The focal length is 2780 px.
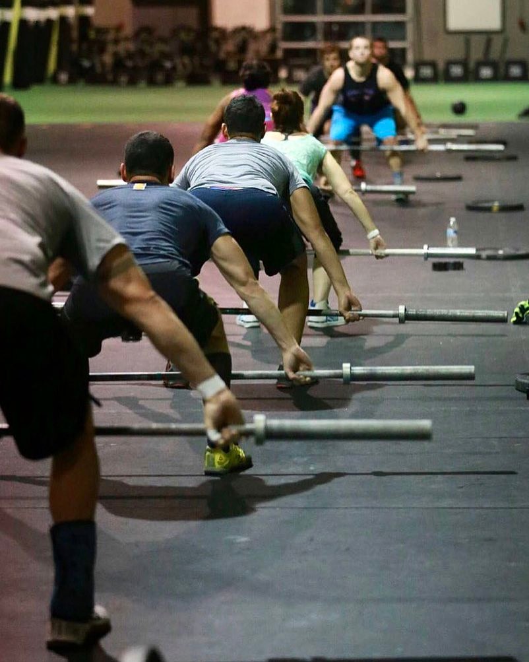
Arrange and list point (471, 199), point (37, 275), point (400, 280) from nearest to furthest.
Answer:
point (37, 275), point (400, 280), point (471, 199)

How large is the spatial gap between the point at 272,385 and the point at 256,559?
15.5ft

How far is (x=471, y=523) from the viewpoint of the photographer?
8930mm

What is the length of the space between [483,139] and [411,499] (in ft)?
85.1

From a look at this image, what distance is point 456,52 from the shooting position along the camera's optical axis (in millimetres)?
60687

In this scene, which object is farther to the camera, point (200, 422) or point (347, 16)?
point (347, 16)

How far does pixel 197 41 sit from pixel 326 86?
35150 mm

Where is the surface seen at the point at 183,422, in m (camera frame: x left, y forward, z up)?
(0.34, 11.58, -0.38)

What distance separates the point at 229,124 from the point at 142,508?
3.16m

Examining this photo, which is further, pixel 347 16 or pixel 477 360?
pixel 347 16

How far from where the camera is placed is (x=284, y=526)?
8.95m

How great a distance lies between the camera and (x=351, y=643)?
704 centimetres

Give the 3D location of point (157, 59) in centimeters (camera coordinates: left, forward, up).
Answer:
(230, 6003, 586)

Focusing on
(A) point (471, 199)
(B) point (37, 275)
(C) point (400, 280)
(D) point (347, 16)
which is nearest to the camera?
(B) point (37, 275)

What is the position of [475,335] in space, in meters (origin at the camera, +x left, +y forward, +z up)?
(-1.14, 15.08, -0.03)

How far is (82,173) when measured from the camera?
29922 millimetres

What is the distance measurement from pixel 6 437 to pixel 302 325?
6.43ft

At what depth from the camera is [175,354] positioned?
7023mm

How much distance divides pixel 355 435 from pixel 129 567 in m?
1.48

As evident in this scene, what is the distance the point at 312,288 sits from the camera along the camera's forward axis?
16.6 m

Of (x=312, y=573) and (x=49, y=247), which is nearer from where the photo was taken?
(x=49, y=247)

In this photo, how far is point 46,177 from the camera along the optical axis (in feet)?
22.4

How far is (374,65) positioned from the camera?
82.6ft
